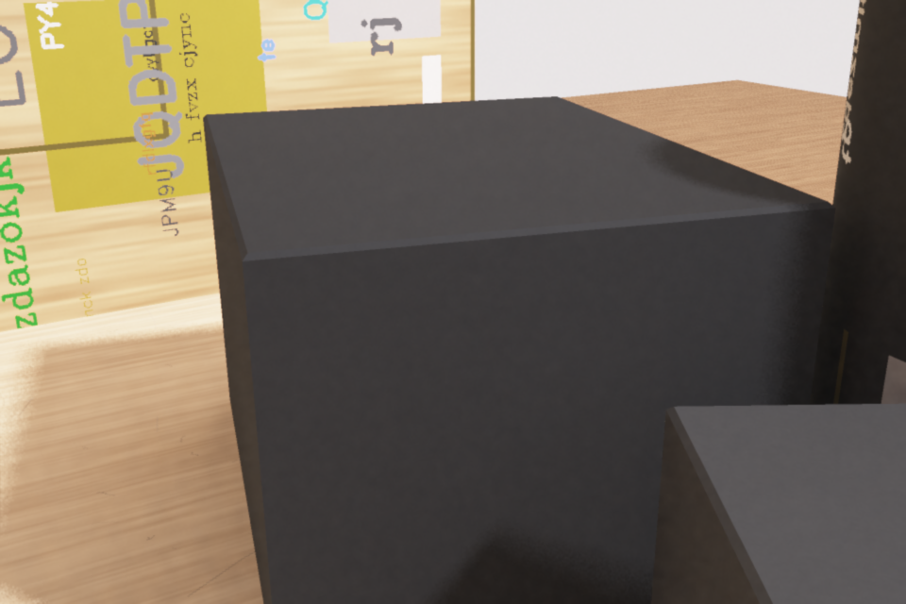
1. What distance is there between point (903, 402) and the box at (488, 339)?
(A) 4 centimeters (B) 7 centimeters
B
2. What distance is there between point (280, 444) and point (83, 312)?
(A) 45 centimeters (B) 74 centimeters (C) 27 centimeters
C
3. What distance is there between point (769, 447) and point (39, 570)?
(A) 28 centimeters (B) 14 centimeters (C) 20 centimeters (D) 9 centimeters
B
4. What distance is there between point (815, 383) and point (882, 0)?
(A) 7 centimeters (B) 4 centimeters
A
5. How do the box at (488, 339) and point (83, 312) compare, which is closer to the camera?
(A) the box at (488, 339) (B) point (83, 312)
A
6. How much extra distance from the camera does point (815, 383) have compared with point (882, 0), in cm? A rough figure will do.
3 centimeters
